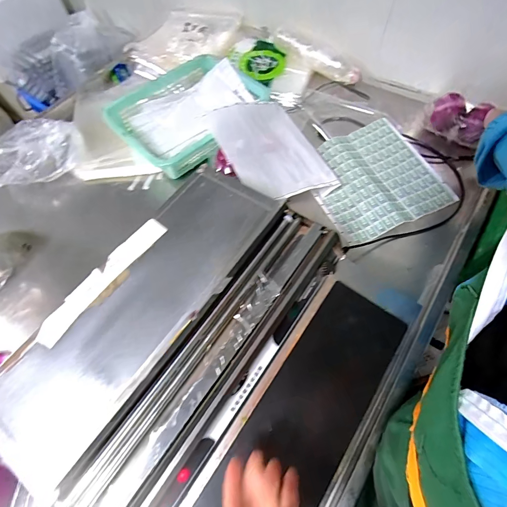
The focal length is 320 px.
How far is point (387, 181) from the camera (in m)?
0.72
